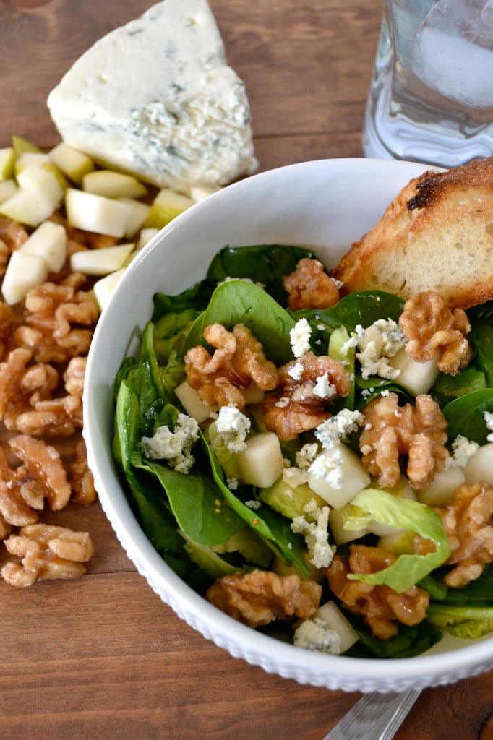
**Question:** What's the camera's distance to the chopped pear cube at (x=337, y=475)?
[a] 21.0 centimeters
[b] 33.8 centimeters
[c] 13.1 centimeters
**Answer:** b

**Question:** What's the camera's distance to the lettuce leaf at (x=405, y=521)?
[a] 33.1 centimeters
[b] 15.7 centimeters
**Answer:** a

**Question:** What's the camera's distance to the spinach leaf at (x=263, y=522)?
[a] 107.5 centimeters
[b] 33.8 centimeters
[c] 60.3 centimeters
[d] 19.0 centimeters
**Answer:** b

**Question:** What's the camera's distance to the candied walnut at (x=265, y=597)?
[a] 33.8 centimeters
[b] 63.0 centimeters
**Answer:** a

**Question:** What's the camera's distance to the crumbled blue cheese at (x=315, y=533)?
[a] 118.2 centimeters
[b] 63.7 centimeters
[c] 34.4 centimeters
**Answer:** c

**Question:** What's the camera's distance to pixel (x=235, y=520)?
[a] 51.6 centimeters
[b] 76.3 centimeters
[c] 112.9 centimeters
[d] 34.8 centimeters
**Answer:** d

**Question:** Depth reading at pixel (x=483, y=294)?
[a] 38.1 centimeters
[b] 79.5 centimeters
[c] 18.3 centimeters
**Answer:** a

